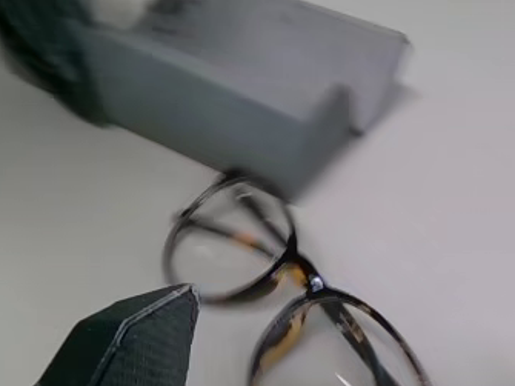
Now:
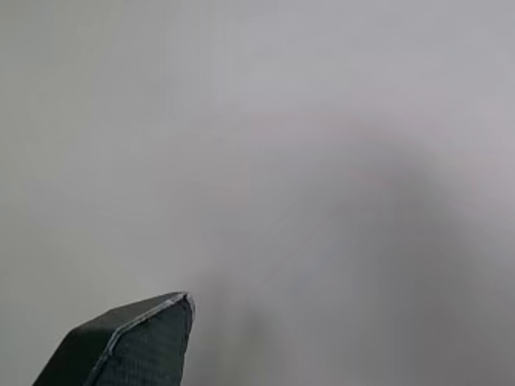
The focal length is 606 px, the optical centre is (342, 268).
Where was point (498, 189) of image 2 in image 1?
out of view
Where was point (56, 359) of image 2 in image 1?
on the gripper
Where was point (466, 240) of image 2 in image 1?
out of view
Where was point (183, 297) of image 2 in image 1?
on the gripper
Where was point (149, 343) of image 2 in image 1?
on the gripper
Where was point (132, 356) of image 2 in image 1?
on the gripper
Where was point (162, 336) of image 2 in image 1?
on the gripper
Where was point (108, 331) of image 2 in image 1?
on the gripper
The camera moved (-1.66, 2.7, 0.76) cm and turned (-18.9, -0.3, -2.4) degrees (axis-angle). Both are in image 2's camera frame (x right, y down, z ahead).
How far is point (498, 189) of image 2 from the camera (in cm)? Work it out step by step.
Same point in image 1: out of view, so can't triangulate
Depth ~ 15.7 cm
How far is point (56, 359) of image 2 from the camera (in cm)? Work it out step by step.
Same point in image 1: it moves with the camera, so can't triangulate
Depth ~ 6.8 cm
